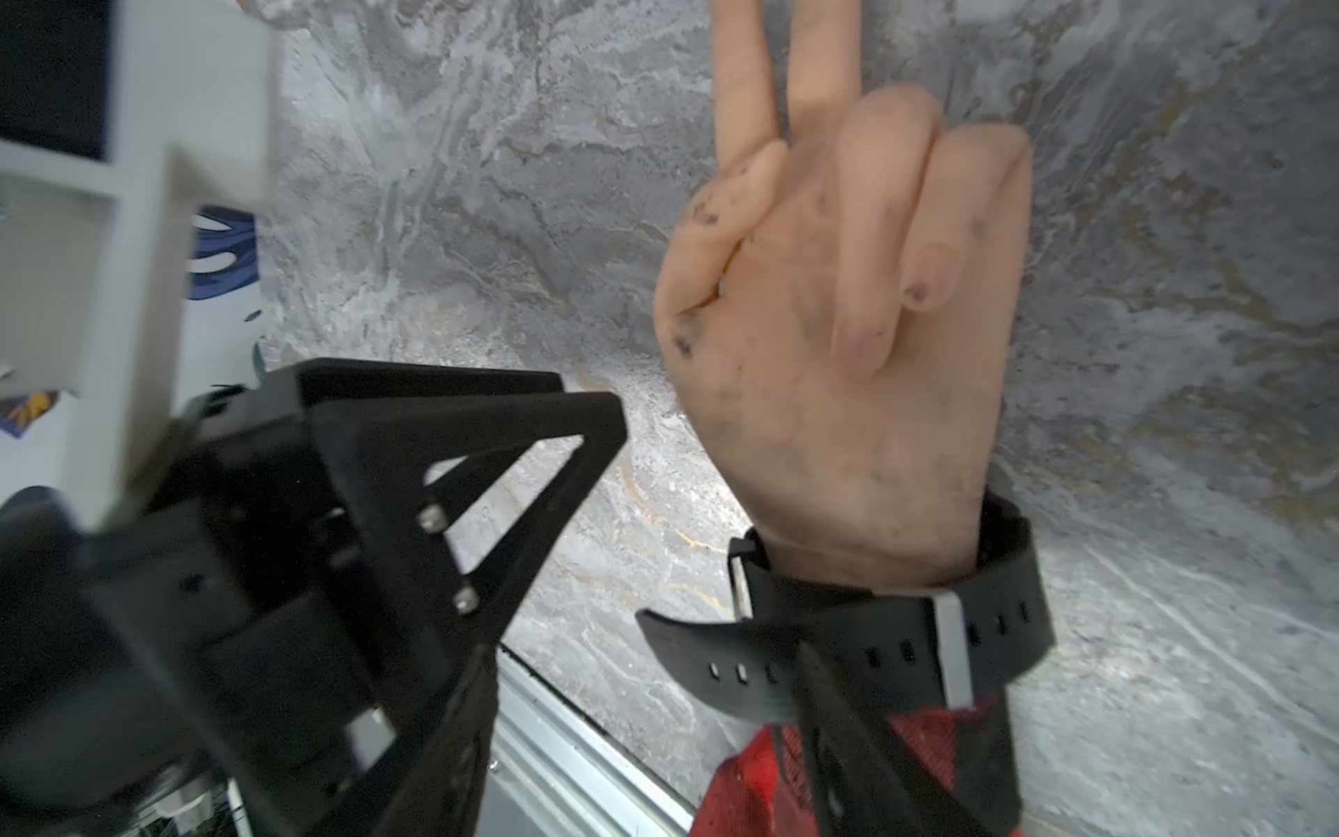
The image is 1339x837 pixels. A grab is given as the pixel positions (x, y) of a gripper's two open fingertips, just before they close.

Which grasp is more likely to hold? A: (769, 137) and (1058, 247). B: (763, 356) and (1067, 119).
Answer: A

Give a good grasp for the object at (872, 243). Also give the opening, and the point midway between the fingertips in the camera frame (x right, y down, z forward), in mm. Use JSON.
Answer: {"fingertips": [[796, 246], [1040, 241]], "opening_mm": 48, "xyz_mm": [57, -34, 103]}

